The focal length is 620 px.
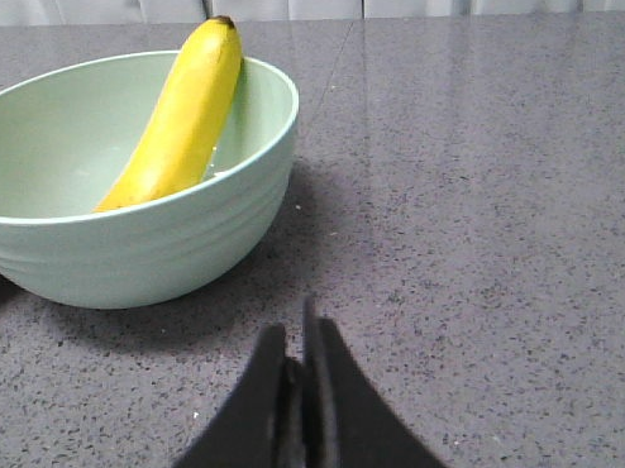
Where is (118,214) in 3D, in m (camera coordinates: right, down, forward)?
(-0.081, -0.008, 0.257)

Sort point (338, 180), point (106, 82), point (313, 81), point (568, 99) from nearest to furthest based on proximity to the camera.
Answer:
point (106, 82)
point (338, 180)
point (568, 99)
point (313, 81)

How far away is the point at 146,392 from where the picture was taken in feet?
1.00

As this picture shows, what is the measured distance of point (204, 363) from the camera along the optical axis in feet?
1.04

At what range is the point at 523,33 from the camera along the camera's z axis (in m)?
0.65

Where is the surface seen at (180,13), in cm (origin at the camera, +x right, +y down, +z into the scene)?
(-16.7, -27.9, 77.1)

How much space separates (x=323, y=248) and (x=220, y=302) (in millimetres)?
74

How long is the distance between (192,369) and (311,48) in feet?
1.48

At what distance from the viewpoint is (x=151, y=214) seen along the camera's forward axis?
0.26m

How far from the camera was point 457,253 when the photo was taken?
0.37 metres

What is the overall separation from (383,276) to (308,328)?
25.1cm

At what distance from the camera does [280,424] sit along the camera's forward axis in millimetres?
83

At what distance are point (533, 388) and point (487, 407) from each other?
2.4 centimetres

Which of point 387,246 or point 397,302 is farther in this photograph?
point 387,246

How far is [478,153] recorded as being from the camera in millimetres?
464

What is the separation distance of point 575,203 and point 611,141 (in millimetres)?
91

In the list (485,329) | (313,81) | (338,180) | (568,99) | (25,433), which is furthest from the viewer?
(313,81)

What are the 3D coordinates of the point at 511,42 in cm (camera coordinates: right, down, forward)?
(20.2, -19.5, 63.6)

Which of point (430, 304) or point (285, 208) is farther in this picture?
point (285, 208)

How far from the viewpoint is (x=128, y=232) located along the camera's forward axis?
0.873 feet

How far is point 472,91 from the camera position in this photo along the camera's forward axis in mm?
550

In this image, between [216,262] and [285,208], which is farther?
[285,208]

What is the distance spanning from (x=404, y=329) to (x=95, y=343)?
16.3 centimetres
